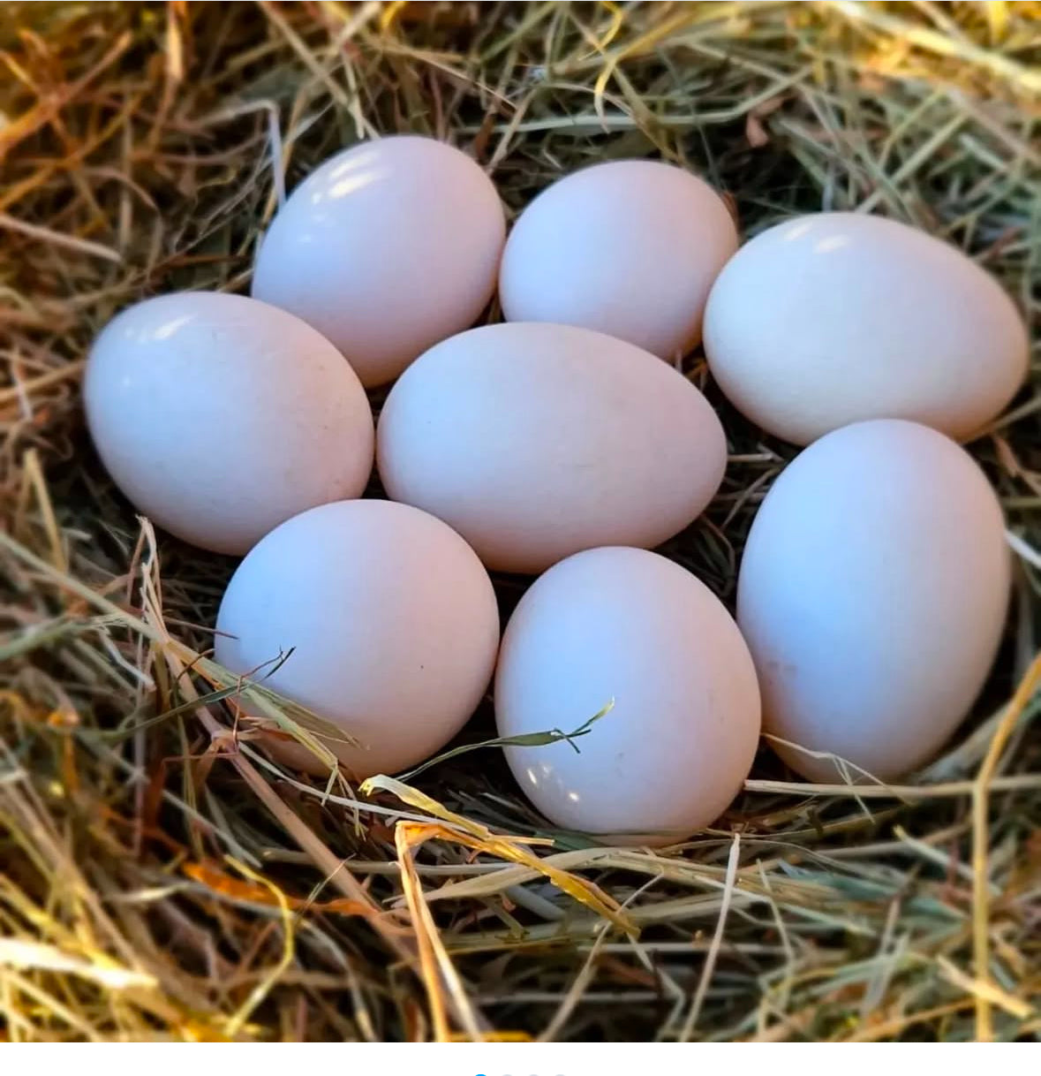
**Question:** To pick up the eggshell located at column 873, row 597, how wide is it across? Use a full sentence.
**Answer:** To grasp the eggshell located at column 873, row 597, the gripper must open about 44 millimetres.

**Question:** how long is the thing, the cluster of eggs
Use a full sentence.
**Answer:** The real-world length of the cluster of eggs comes to approximately 161 millimetres.

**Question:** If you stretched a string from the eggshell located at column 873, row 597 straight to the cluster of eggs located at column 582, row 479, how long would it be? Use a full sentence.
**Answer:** The direct distance between the eggshell located at column 873, row 597 and the cluster of eggs located at column 582, row 479 works out to 53 millimetres.

